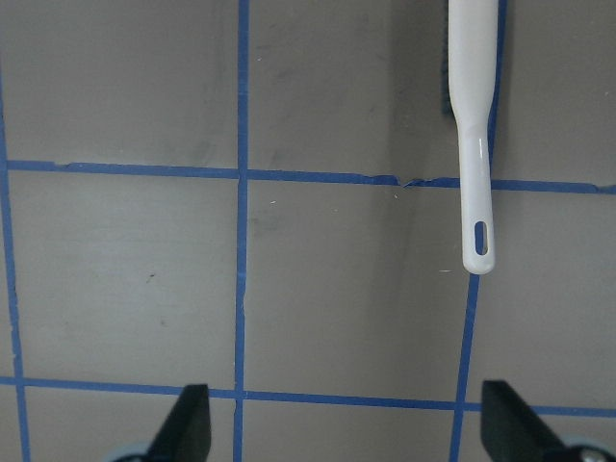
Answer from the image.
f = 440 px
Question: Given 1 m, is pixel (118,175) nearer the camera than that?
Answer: yep

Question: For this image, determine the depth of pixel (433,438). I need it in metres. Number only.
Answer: 0.486

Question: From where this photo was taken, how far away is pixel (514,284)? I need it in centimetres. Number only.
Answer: 45.2

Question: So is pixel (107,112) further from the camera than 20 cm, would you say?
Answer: yep

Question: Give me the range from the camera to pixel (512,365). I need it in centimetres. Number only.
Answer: 46.8

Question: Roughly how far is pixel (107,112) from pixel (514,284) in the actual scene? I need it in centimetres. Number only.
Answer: 44.1

